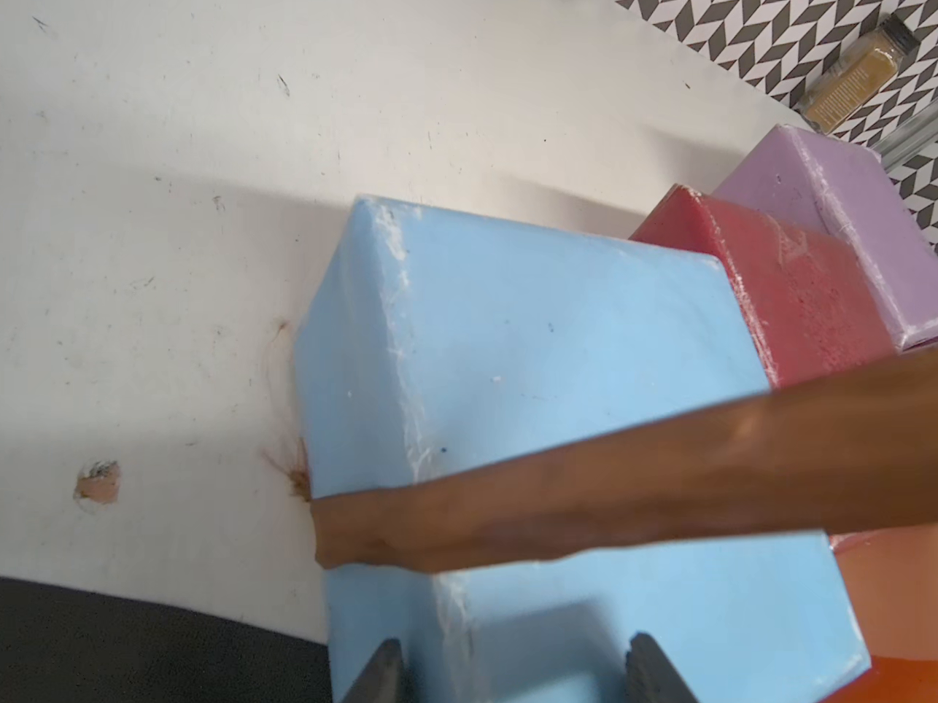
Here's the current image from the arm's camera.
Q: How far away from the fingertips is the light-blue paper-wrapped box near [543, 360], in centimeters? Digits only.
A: 5.9
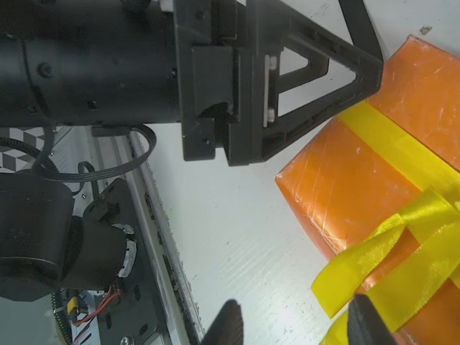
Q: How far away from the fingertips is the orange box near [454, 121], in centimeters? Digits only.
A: 13.1
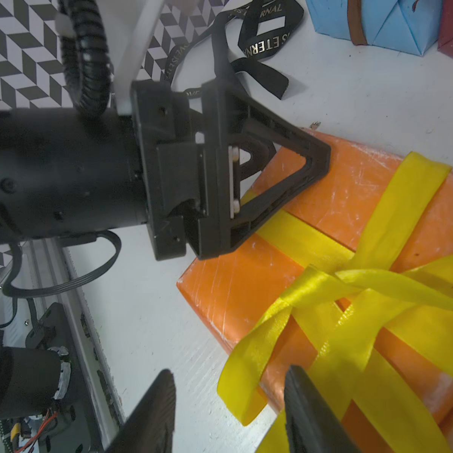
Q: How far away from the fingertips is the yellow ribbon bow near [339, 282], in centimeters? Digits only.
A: 6.5
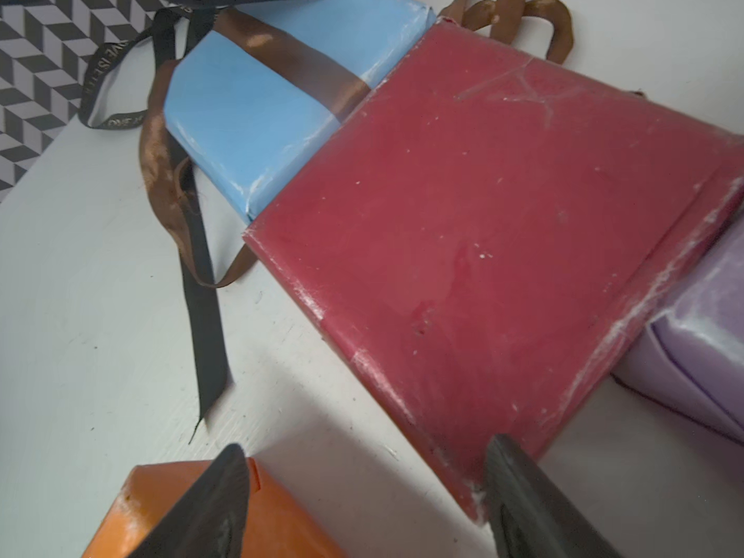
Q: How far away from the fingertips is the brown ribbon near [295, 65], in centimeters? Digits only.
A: 17.6
